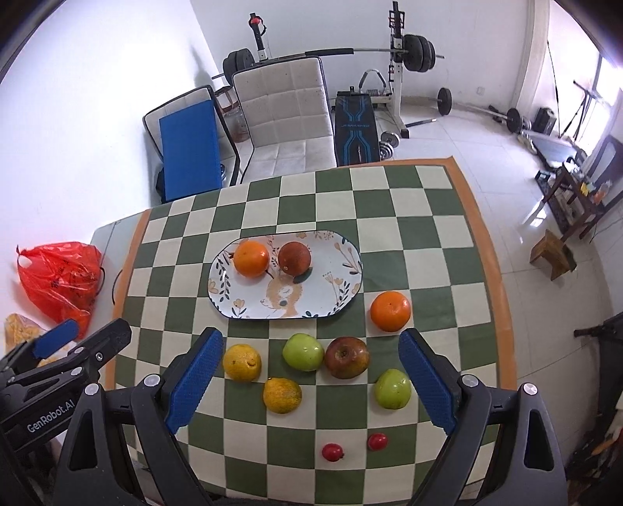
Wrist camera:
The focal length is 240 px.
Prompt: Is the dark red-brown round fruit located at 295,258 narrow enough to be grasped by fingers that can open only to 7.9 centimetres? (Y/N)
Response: Y.

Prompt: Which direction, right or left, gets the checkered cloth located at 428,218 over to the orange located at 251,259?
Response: Left.

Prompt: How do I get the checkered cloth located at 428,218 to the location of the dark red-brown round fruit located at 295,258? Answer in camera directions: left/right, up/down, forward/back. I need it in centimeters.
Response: 25.8 centimetres left, 8.1 centimetres down, 5.1 centimetres back.

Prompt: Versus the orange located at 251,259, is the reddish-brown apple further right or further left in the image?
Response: Right.

